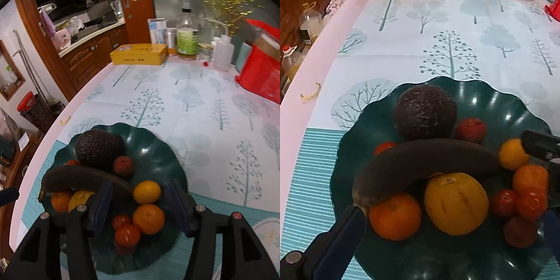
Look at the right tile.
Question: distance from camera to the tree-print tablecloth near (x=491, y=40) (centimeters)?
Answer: 35.1 cm

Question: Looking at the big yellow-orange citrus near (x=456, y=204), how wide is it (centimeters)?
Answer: 5.2 cm

